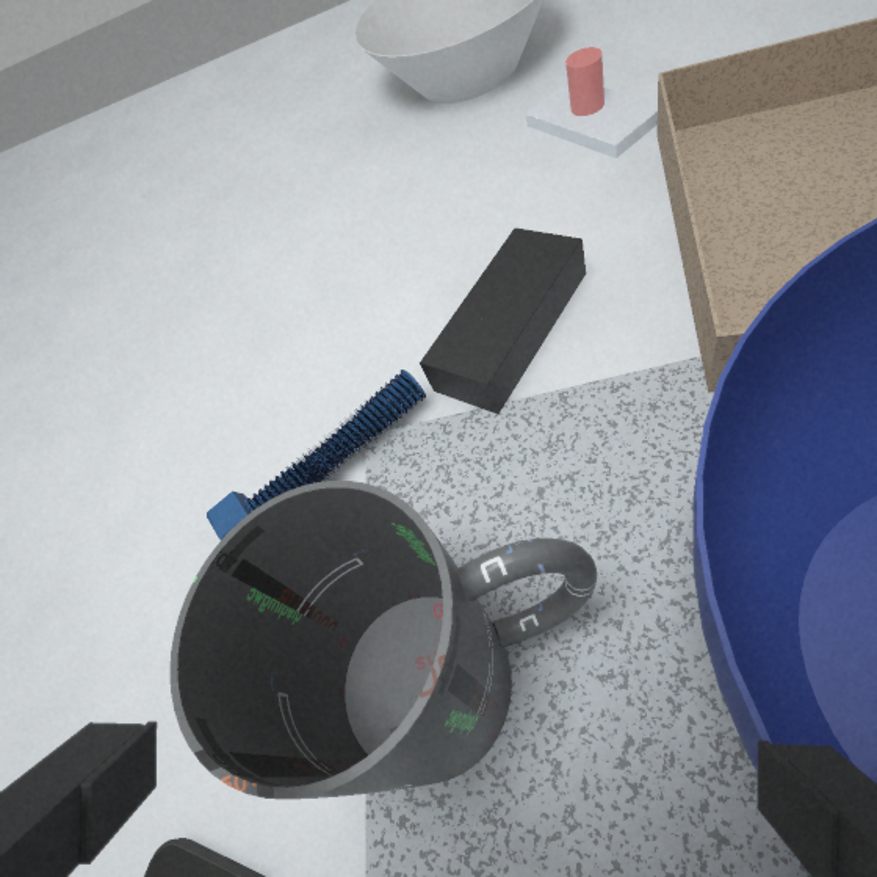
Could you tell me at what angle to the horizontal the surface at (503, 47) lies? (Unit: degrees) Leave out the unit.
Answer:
56
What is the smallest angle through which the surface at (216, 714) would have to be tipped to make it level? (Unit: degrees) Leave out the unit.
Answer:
89
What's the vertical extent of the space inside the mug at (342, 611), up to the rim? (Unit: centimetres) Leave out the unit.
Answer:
9.8
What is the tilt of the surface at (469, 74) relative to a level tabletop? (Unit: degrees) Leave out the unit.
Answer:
56
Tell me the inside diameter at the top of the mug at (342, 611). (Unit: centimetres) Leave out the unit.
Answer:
7.6
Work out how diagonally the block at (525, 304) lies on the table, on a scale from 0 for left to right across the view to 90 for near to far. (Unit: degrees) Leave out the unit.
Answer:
57
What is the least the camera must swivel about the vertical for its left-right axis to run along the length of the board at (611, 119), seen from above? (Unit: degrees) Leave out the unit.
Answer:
51
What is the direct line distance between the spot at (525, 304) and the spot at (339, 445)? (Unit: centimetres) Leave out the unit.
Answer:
11.7
